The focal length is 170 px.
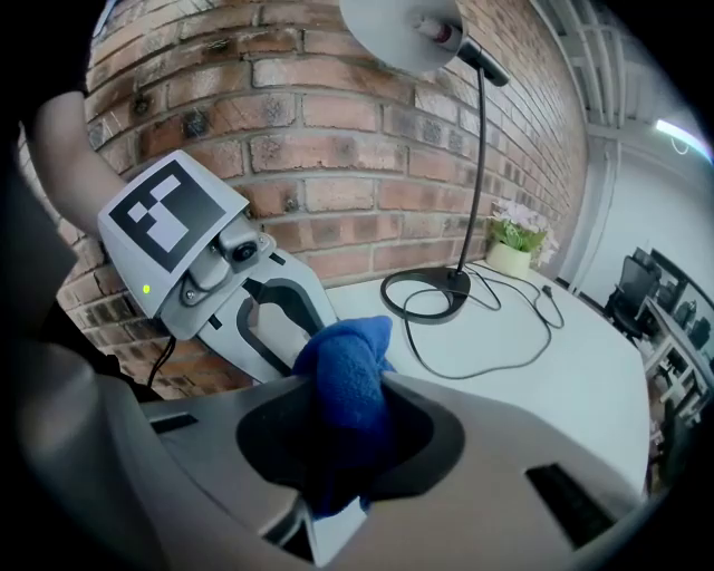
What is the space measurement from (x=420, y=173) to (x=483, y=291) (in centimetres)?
27.6

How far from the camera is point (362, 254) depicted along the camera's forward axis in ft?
1.018

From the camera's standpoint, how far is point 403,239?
0.326m

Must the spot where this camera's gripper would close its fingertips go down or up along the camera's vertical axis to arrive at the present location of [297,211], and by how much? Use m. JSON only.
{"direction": "up", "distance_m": 0.160}

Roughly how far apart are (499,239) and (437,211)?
0.250m

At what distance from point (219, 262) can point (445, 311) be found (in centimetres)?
28.0

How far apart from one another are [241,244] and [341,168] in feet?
0.655

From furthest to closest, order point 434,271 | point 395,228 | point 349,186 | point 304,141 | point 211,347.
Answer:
1. point 434,271
2. point 395,228
3. point 349,186
4. point 304,141
5. point 211,347

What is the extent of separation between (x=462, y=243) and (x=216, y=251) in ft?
1.629

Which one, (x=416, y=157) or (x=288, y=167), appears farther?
(x=416, y=157)

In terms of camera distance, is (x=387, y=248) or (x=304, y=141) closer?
(x=304, y=141)

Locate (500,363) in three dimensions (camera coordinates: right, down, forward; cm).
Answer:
(19.3, 10.6, 17.0)

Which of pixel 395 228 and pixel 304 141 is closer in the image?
pixel 304 141

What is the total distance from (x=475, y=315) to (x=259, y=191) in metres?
0.389

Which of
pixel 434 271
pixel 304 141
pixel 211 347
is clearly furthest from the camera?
pixel 434 271

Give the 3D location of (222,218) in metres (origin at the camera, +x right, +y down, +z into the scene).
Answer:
(-0.086, -0.043, 0.088)

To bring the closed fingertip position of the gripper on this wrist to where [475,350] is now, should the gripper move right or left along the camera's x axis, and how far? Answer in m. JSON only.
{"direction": "right", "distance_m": 0.171}

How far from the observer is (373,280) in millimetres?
342

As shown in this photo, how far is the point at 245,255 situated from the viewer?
102mm

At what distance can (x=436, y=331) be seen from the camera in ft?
0.737

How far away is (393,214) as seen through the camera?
290mm

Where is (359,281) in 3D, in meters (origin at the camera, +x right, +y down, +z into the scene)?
(0.009, -0.004, 0.335)

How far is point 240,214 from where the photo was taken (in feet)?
0.328

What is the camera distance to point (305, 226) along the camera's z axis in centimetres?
24.7

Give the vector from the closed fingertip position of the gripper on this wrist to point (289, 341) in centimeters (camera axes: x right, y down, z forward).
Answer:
(-7.9, 2.3, 10.0)

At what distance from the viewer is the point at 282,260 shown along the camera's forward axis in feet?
0.442

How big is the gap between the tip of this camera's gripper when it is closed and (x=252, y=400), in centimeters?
6.4
